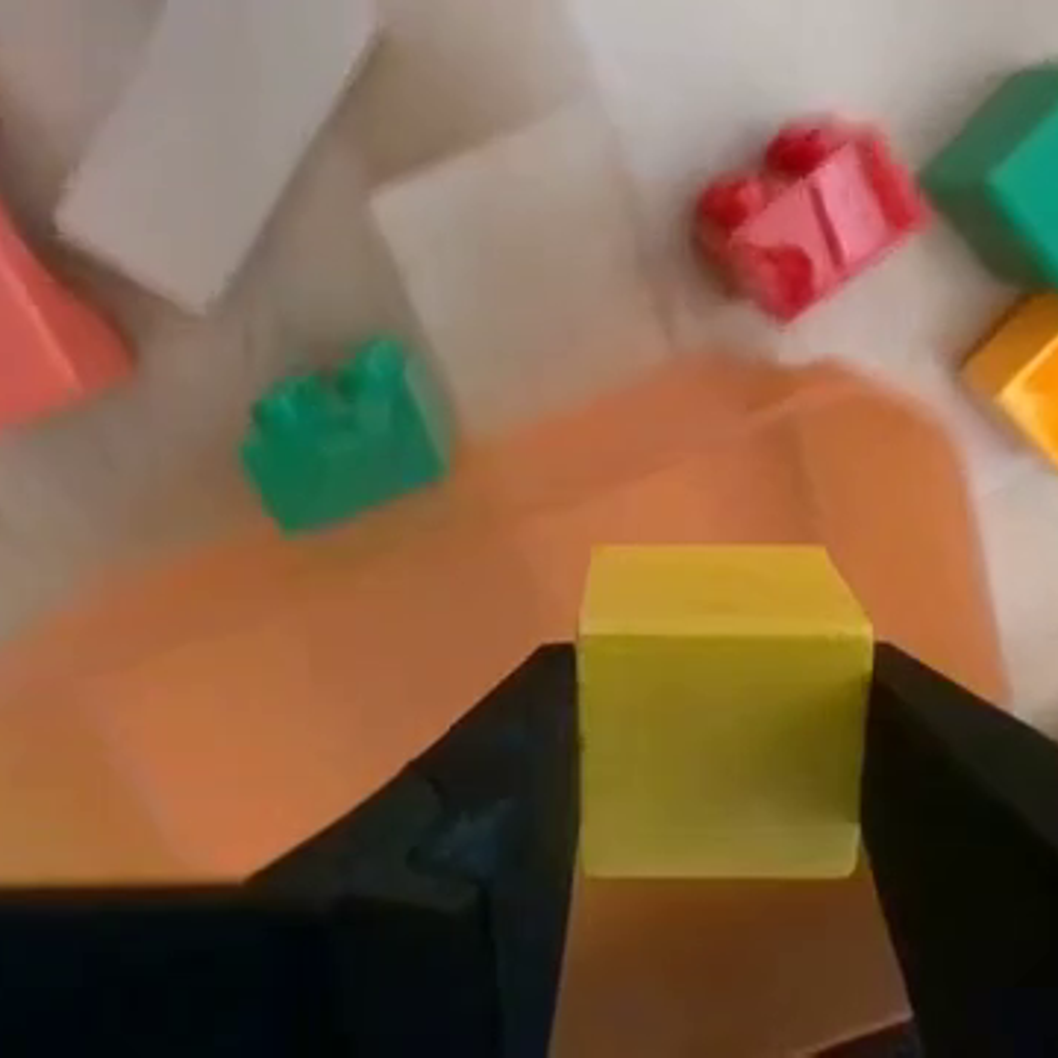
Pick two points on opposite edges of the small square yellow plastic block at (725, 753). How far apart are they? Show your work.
True span ≈ 3.7 cm
Edge pixels: (725, 548), (725, 877)
Span in pixels = 877 − 548 = 329 px
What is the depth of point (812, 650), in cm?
9.2
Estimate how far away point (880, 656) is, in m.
0.097
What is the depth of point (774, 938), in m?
0.230
